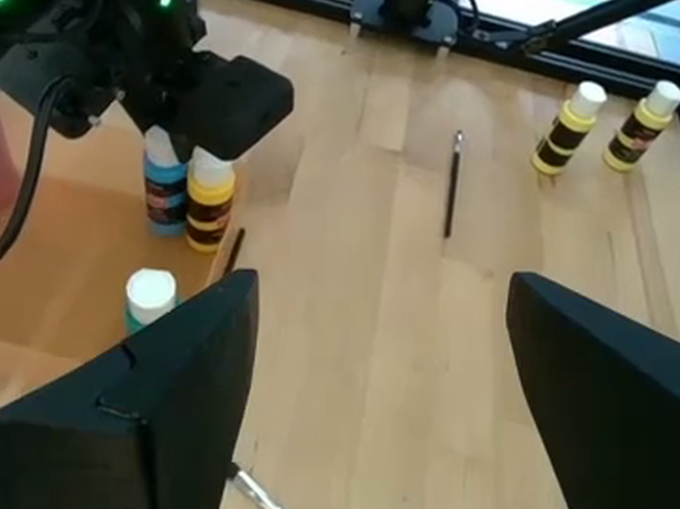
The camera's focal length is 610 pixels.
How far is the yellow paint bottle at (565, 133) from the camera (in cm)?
59.2
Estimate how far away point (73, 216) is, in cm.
48.3
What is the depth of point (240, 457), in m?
0.390
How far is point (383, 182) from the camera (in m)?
0.568
